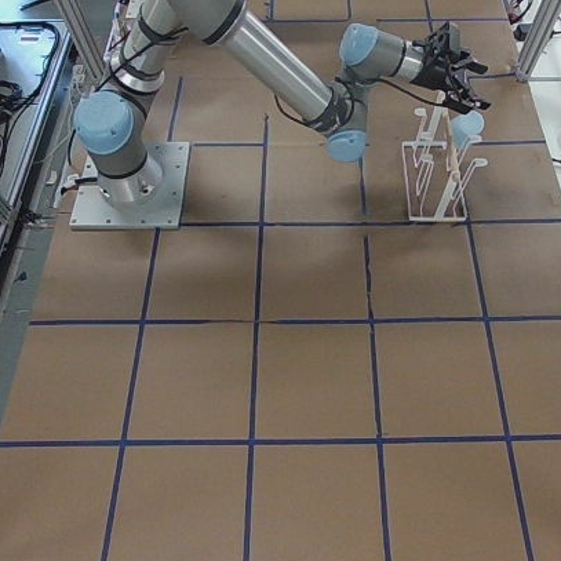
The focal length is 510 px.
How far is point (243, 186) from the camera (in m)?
1.236
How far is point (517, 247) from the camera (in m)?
1.145
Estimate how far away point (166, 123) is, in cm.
133.6
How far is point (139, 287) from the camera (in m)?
1.106
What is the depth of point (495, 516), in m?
0.882
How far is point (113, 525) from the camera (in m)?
0.881
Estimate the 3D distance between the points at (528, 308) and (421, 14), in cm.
97.6
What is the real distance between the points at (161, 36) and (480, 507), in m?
1.035
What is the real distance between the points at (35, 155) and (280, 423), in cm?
182.4
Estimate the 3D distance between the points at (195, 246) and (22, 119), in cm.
157.9
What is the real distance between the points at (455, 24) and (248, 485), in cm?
137.9
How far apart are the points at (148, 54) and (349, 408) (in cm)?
79.8
